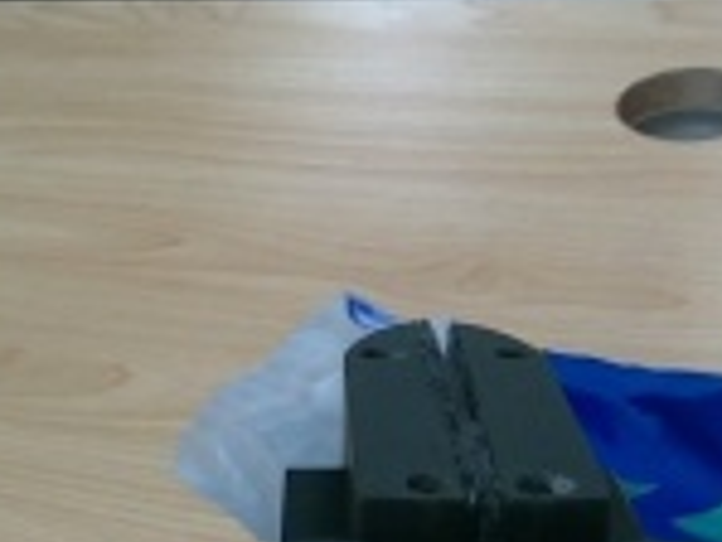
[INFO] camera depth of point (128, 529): 0.256 metres
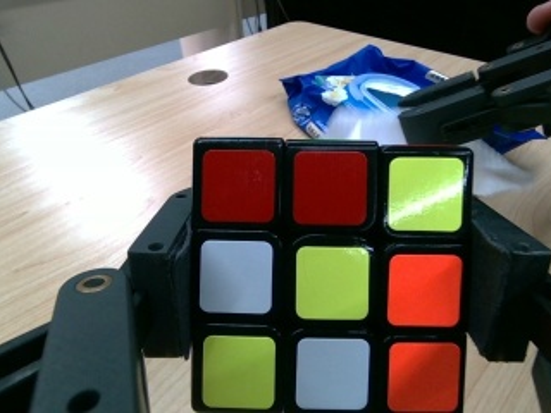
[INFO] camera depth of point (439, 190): 0.080 metres
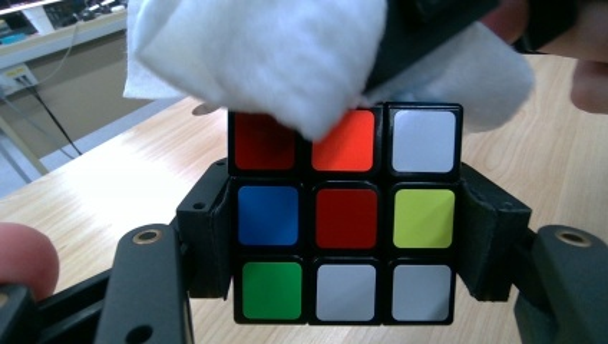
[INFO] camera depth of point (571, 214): 0.201 metres
